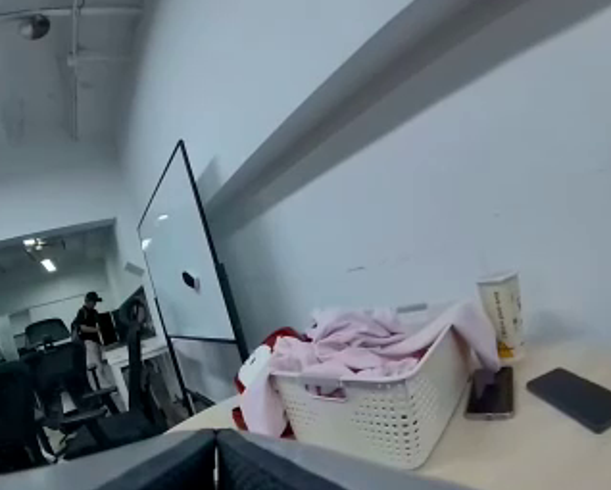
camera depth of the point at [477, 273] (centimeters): 68.0
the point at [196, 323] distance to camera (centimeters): 136.9
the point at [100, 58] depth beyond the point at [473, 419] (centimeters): 130.3
